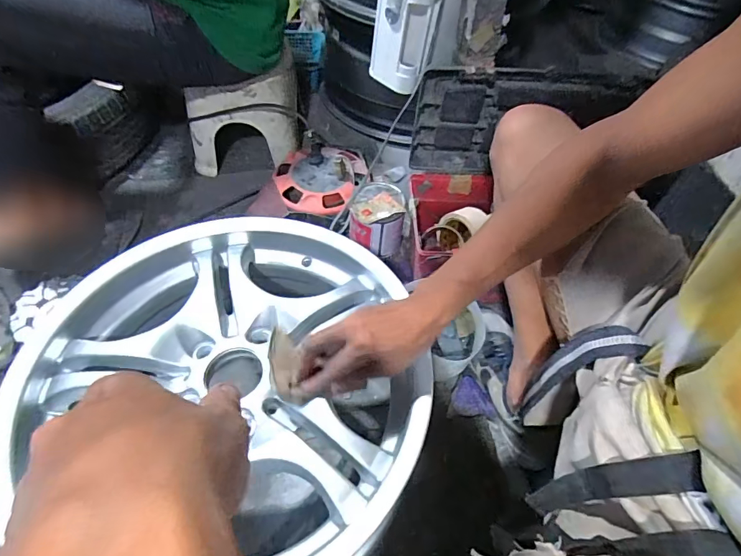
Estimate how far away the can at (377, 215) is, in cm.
85.5
